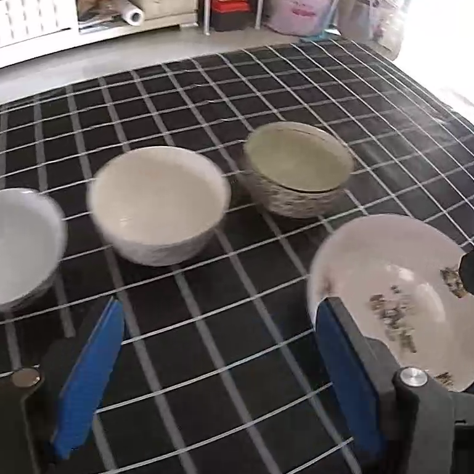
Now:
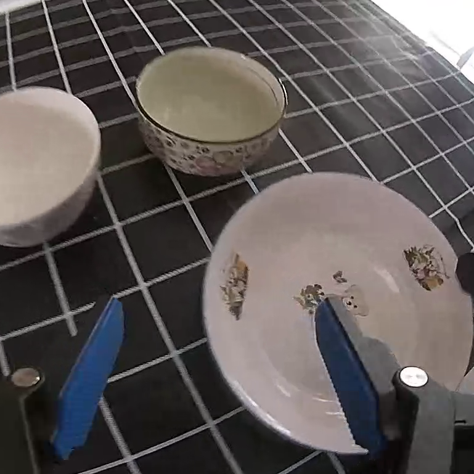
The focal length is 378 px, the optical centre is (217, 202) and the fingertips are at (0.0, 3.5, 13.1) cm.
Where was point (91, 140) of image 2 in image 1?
[220, 187]
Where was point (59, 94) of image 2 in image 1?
[186, 152]
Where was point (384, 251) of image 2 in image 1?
[425, 270]
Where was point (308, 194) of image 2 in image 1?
[371, 229]
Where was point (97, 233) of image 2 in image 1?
[217, 259]
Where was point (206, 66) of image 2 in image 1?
[294, 137]
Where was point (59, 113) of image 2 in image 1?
[189, 166]
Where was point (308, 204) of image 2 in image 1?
[371, 237]
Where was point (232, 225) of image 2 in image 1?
[319, 255]
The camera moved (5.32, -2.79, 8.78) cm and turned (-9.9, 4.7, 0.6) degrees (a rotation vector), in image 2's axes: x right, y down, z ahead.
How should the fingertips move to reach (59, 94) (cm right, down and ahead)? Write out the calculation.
Match in image 1: (186, 152)
Lens distortion: too large to triangulate
Depth ≈ 23.5 cm
Right of the camera ≈ -10.8 cm
Down from the camera ≈ -7.4 cm
From the fingertips = (right, down, depth) - fingertips = (-10.8, -7.4, 23.5) - (0.0, 3.5, 13.1) = (-10.8, -10.9, 10.4) cm
Between the fingers? no
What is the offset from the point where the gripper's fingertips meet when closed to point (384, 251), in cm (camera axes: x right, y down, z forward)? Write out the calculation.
Match in image 1: (425, 270)
Lens distortion: too large to triangulate
Depth ≈ 24.9 cm
Right of the camera ≈ 11.9 cm
Down from the camera ≈ 3.5 cm
From the fingertips = (right, down, depth) - fingertips = (11.9, 3.5, 24.9) - (0.0, 3.5, 13.1) = (11.9, 0.0, 11.8) cm
Between the fingers? no
